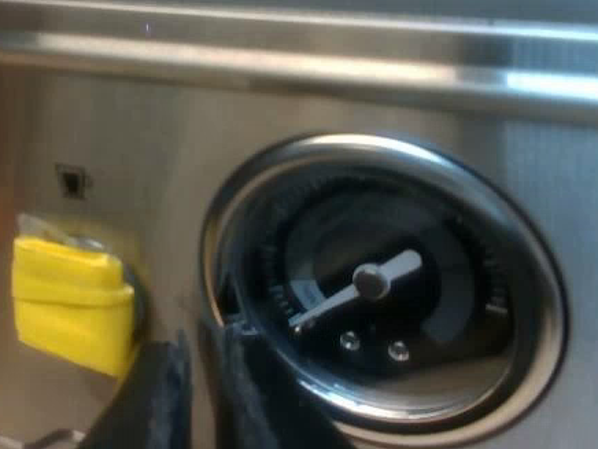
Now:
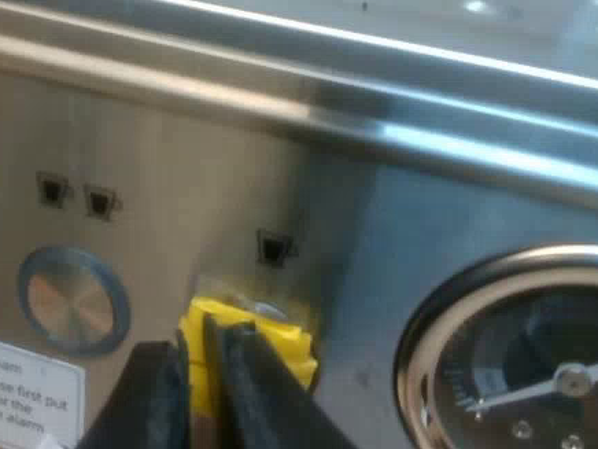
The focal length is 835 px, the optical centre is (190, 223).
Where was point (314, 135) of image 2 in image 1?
[71, 62]
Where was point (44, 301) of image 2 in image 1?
out of view
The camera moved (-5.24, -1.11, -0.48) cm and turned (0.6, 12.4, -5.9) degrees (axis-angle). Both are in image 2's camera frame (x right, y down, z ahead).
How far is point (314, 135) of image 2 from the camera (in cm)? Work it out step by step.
Same point in image 1: (71, 62)
Lens distortion: small
With the camera's turn undone = (71, 62) rotated by (-0.6, -12.4, 5.9) degrees = (-103, 41)
Parallax in x = -103 - 314 = -417 px
Pixels from centre = -103 - 190 = -293 px
Depth = (focal length * move right - pixels from centre * move ahead) / parallax = (835 * (-5.24) - (-293) * (-0.48)) / (-417) = (-4375.4 - 140.64) / (-417) = -4516.04 / (-417) = 10.8 cm
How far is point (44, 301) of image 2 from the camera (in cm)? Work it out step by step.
Same point in image 1: out of view, so can't triangulate
Depth ~ 13.4 cm
